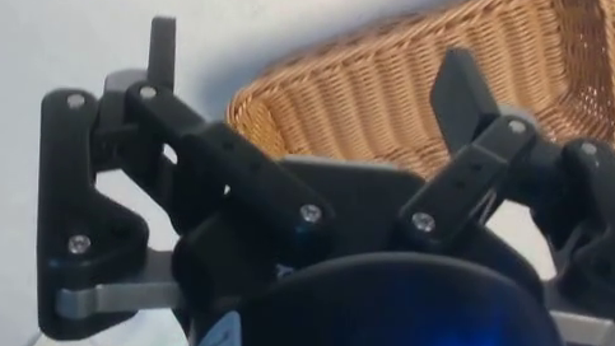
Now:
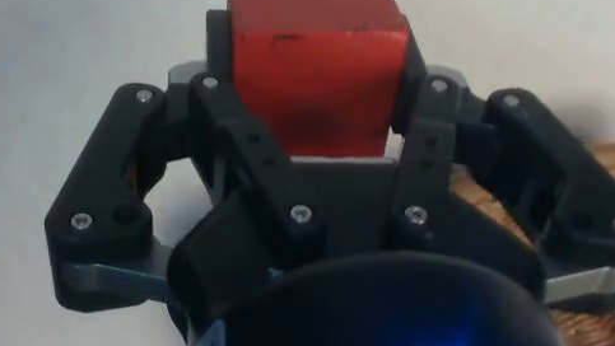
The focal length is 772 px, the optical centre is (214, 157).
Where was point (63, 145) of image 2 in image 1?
[102, 33]
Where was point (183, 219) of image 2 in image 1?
[207, 81]
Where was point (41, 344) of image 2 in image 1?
[123, 189]
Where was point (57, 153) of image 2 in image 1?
[99, 40]
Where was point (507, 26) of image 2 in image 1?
out of view
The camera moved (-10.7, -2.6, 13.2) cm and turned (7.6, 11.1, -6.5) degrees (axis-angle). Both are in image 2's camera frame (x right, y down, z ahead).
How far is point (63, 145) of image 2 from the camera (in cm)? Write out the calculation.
Same point in image 1: (102, 33)
Lens distortion: small
With the camera's turn undone = (102, 33) rotated by (-7.6, -11.1, 6.5) degrees = (-45, 112)
Disparity in x = -45 − 63 = -108 px
Pixels from centre = -45 − 214 = -259 px
Depth = (focal length × move right − pixels from centre × move ahead) ÷ disparity = (772 × (-10.7) − (-259) × 13.2) ÷ (-108) = (-8260.4 − (-3418.8)) ÷ (-108) = -4841.6 ÷ (-108) = 44.8 cm
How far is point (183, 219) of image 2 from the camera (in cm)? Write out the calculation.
Same point in image 1: (207, 81)
Lens distortion: small
With the camera's turn undone = (207, 81) rotated by (-7.6, -11.1, 6.5) degrees = (59, 174)
Disparity in x = 59 − 183 = -124 px
Pixels from centre = 59 − 214 = -155 px
Depth = (focal length × move right − pixels from centre × move ahead) ÷ disparity = (772 × (-10.7) − (-155) × 13.2) ÷ (-124) = (-8260.4 − (-2046)) ÷ (-124) = -6214.4 ÷ (-124) = 50.1 cm
